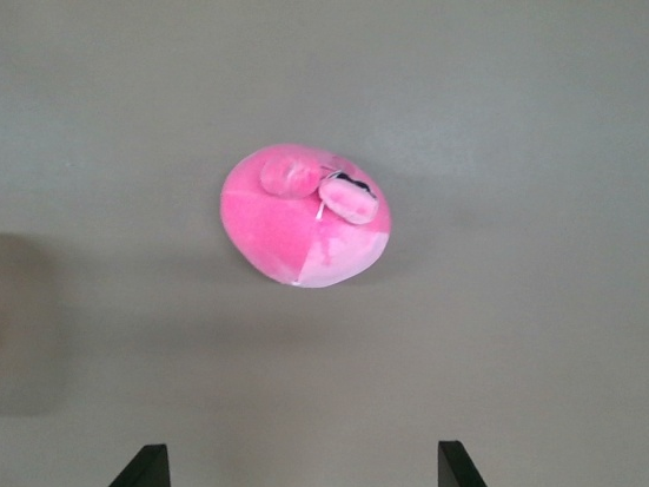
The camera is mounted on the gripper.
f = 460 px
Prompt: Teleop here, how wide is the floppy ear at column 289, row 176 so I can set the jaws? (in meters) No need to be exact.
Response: 0.04m

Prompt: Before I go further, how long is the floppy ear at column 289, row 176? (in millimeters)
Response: 60mm

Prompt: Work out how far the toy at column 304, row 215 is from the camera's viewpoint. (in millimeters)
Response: 442mm

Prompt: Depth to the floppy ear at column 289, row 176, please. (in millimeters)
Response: 421mm

